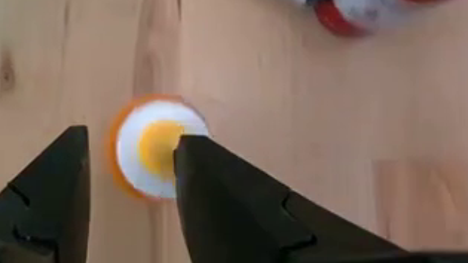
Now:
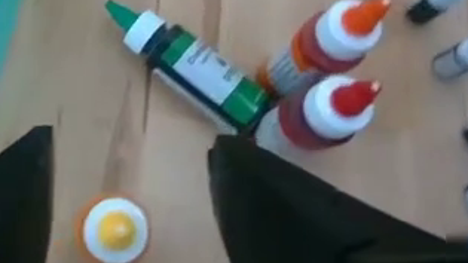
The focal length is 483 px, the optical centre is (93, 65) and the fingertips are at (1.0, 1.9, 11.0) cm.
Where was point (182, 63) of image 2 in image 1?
out of view
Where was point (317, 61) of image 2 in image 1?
out of view
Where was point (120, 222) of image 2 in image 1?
[161, 137]
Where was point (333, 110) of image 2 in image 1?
out of view
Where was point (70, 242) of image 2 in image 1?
[104, 170]
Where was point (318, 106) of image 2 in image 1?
out of view
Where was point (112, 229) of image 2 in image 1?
[151, 148]
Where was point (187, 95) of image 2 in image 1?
out of view
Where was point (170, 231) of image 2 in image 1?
[230, 131]
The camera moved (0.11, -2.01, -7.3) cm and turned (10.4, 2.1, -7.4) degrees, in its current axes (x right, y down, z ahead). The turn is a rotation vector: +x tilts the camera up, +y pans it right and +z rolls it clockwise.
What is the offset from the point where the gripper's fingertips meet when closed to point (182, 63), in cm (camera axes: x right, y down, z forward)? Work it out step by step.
Match in image 1: out of view, so can't triangulate
Depth by eye: about 29.1 cm
Right of the camera = (x - centre x) * depth / focal length = (182 - 93) * 29.1 / 483 = 5.4 cm
Down from the camera = (y - centre y) * depth / focal length = (63 - 65) * 29.1 / 483 = -0.1 cm
Offset = (right, down, depth) - fingertips = (5.4, -0.1, 29.1) - (1.0, 1.9, 11.0) = (4.4, -2.0, 18.1) cm
Would the fingertips close on that exact spot? no
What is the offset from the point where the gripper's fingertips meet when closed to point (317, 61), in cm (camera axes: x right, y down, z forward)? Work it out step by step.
Match in image 1: out of view, so can't triangulate
Depth by eye: about 25.0 cm
Right of the camera = (x - centre x) * depth / focal length = (317 - 93) * 25.0 / 483 = 11.6 cm
Down from the camera = (y - centre y) * depth / focal length = (61 - 65) * 25.0 / 483 = -0.2 cm
Offset = (right, down, depth) - fingertips = (11.6, -0.2, 25.0) - (1.0, 1.9, 11.0) = (10.6, -2.1, 14.0) cm
Would the fingertips close on that exact spot? no
